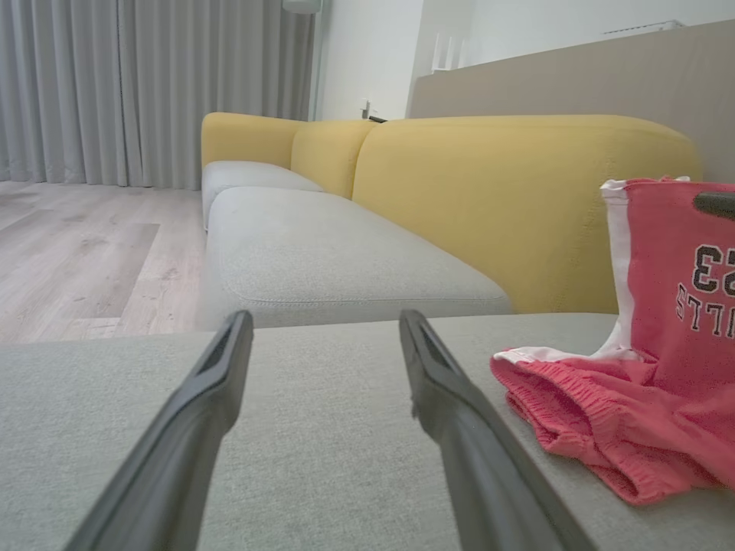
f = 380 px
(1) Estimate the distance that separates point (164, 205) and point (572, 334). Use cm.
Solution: Around 268.8cm.
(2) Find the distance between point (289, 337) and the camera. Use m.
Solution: Around 0.383m.
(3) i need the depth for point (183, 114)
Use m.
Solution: Around 3.078m.
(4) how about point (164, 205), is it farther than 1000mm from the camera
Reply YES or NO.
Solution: YES.
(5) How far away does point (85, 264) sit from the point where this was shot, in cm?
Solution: Around 136.8cm.
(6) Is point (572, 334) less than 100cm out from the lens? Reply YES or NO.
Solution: YES.
